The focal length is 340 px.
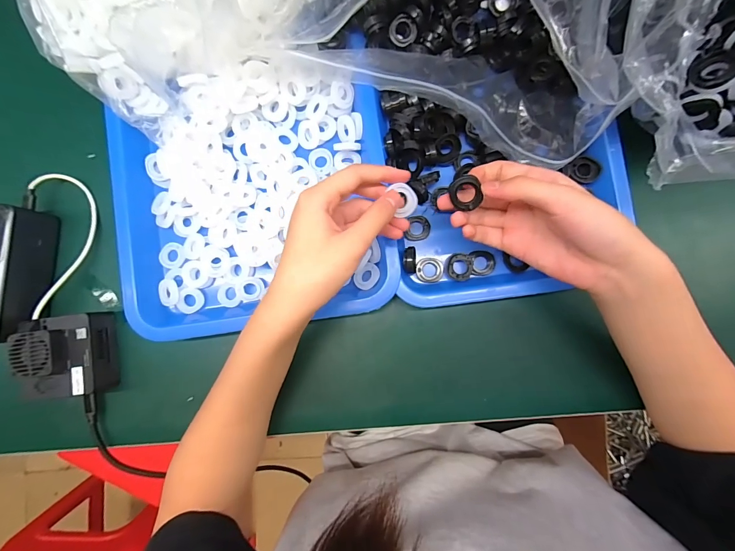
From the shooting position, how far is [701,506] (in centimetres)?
24.5

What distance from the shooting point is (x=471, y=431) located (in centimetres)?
47.8

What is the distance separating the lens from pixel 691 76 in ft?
0.833

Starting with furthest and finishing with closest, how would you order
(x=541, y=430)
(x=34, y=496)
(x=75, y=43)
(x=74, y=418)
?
(x=34, y=496), (x=541, y=430), (x=74, y=418), (x=75, y=43)

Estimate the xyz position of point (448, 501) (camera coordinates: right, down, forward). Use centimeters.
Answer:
(7.8, 21.6, 32.4)

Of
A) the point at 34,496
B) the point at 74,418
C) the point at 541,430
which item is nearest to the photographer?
the point at 74,418

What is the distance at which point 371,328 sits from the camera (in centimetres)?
33.6

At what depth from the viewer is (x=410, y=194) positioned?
26.9cm

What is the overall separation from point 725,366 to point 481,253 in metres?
0.198

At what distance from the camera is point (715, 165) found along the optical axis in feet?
0.761

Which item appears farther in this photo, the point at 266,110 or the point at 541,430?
the point at 541,430

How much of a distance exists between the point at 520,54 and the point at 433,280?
23.1 centimetres

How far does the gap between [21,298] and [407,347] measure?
377 millimetres

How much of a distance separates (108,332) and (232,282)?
0.453ft

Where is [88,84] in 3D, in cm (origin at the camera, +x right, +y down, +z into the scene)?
(-25.8, -17.7, 31.3)

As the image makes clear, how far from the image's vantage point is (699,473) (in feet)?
0.839

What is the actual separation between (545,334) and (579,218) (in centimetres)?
15.1

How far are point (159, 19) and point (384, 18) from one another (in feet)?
0.642

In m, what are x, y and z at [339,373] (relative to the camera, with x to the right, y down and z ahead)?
(-0.027, 0.095, 0.329)

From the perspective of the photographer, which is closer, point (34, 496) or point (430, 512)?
point (430, 512)

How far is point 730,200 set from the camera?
1.053ft

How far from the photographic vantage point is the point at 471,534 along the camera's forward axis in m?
0.268

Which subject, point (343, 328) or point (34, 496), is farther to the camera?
point (34, 496)
